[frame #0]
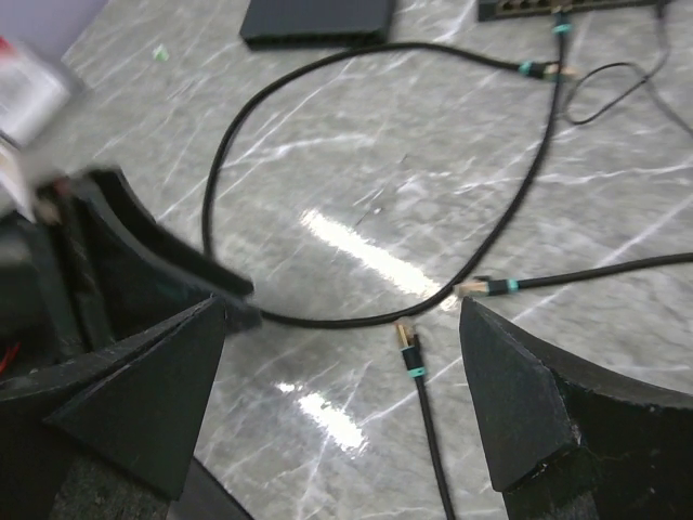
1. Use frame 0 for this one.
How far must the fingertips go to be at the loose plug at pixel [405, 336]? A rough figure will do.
It's 0.18m.
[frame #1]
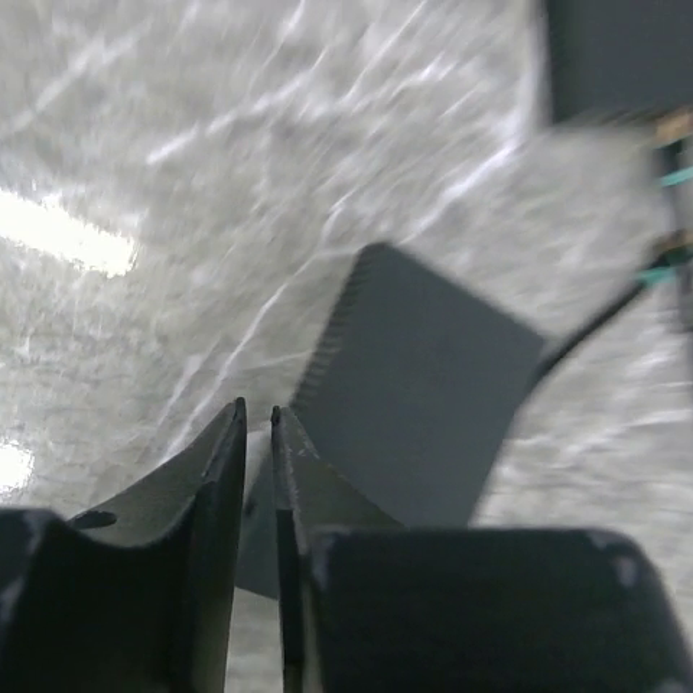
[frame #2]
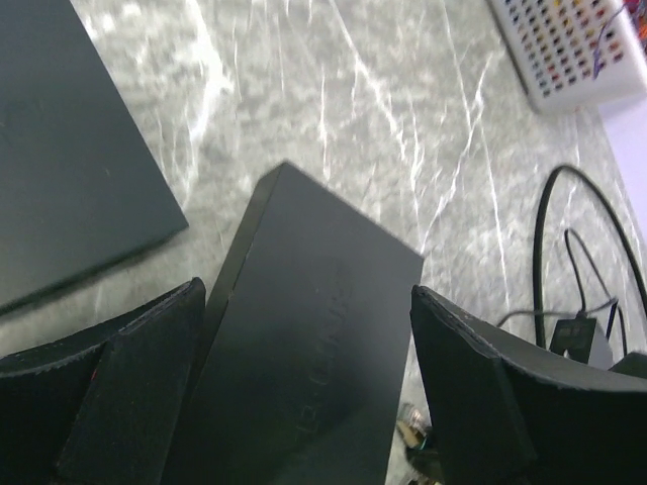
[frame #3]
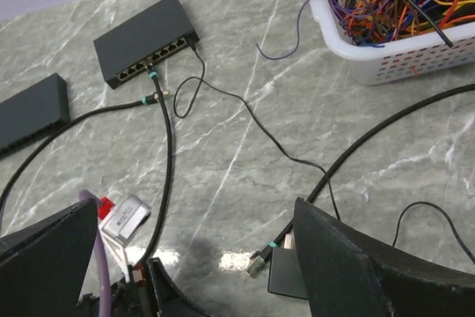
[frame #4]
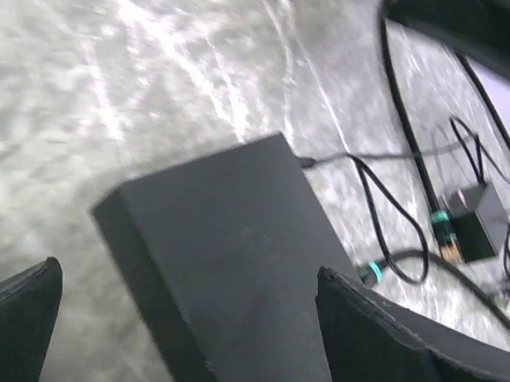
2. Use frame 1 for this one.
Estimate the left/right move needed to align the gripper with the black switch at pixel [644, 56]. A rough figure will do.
0.18m right to line up with the black switch at pixel [644, 56].
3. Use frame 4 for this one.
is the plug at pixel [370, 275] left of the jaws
nope
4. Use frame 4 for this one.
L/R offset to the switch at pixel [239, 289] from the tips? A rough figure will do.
My estimate is 0.02m right.
